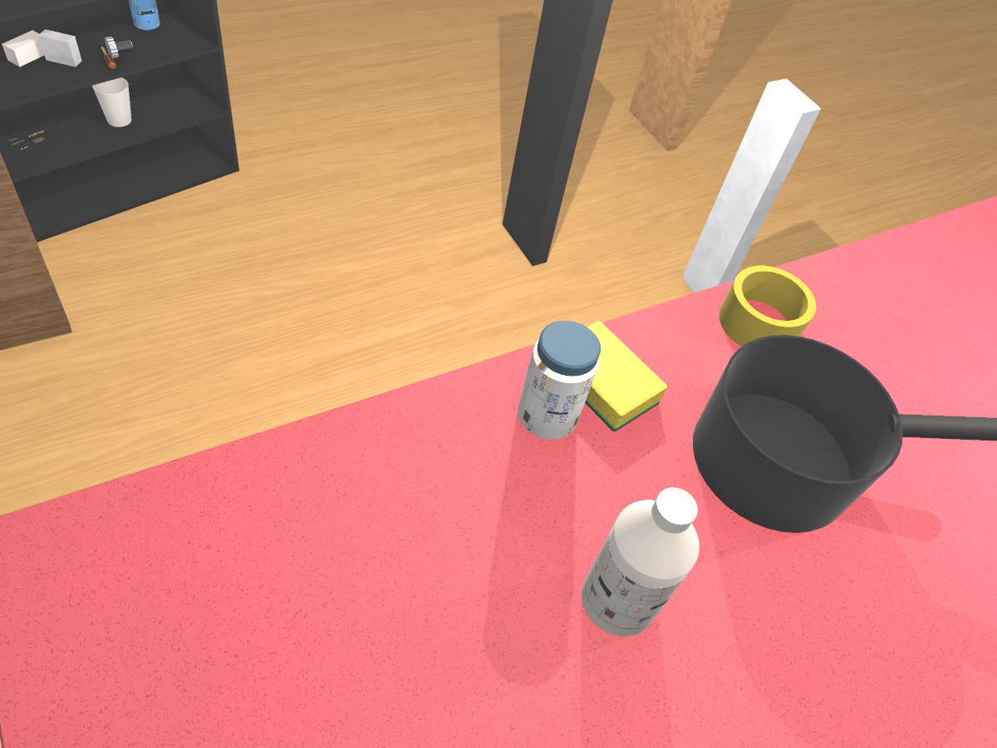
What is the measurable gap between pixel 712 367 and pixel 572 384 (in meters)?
0.237

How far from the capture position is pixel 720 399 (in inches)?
29.77

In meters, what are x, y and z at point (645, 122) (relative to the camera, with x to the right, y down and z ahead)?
(0.506, -0.868, 2.817)

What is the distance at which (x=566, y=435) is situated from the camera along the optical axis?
80.2 centimetres

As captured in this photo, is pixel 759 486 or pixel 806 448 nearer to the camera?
pixel 759 486

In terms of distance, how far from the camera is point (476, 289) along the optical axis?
2.233m

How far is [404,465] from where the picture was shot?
2.511 ft

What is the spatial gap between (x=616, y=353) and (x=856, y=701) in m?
0.382

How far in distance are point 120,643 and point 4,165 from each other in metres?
1.309

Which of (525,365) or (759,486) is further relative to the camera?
(525,365)

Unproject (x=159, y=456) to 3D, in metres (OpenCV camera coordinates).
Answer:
(-0.742, 0.181, 1.784)

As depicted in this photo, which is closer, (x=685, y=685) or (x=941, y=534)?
(x=685, y=685)

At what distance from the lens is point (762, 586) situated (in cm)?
73.9

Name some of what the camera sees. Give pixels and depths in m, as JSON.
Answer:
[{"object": "jar", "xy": [558, 379], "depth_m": 0.728}, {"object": "sponge", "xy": [621, 382], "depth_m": 0.824}]

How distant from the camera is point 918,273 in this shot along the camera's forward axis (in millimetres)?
1048

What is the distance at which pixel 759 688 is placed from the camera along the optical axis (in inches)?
26.75

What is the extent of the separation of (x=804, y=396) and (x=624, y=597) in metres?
0.349

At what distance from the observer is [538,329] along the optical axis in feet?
7.130
